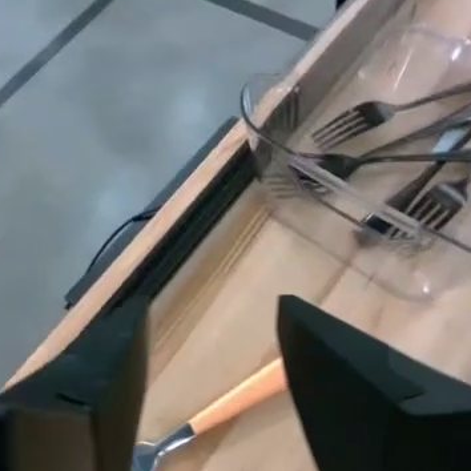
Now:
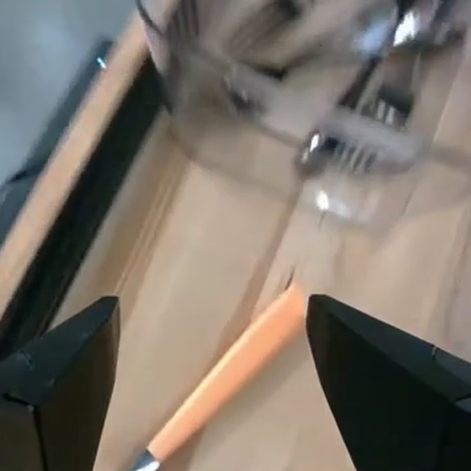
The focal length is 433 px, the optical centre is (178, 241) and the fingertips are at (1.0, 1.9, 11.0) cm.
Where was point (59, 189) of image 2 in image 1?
[164, 225]
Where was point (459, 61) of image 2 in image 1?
out of view
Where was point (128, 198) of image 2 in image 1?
[215, 239]
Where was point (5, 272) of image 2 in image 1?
[104, 287]
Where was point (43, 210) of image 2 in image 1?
[145, 242]
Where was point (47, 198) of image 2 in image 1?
[154, 231]
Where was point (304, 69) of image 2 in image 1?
[376, 165]
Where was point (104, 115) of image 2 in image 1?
[210, 177]
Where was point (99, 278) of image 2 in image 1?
[178, 297]
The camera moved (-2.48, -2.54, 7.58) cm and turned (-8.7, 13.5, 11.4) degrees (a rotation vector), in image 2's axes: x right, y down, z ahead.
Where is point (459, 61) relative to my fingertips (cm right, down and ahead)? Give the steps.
Match in image 1: out of view, so can't triangulate
Estimated depth ≈ 26.8 cm
Right of the camera ≈ 17.7 cm
Down from the camera ≈ -11.3 cm
From the fingertips = (right, down, depth) - fingertips = (17.7, -11.3, 26.8) - (1.0, 1.9, 11.0) = (16.7, -13.2, 15.8) cm
Between the fingers? no
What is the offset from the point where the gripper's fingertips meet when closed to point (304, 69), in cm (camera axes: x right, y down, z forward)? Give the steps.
Match in image 1: (376, 165)
Lens distortion: small
With the camera's turn undone = (376, 165) rotated by (8.7, -13.5, -11.4) degrees = (245, 76)
Disparity in x = 245 - 304 = -59 px
Pixels from centre = 245 - 178 = 67 px
Depth = (focal length · move right - pixels from centre · move ahead) / disparity = (433 · (-2.48) - 67 · 7.58) / (-59) = (-1073.84 - 507.86) / (-59) = -1581.7 / (-59) = 26.8 cm
Right of the camera = (x - centre x) · depth / focal length = (304 - 178) · 26.8 / 433 = 7.8 cm
Down from the camera = (y - centre y) · depth / focal length = (69 - 241) · 26.8 / 433 = -10.6 cm
From the fingertips = (right, down, depth) - fingertips = (7.8, -10.6, 26.8) - (1.0, 1.9, 11.0) = (6.8, -12.5, 15.8) cm
Between the fingers? no
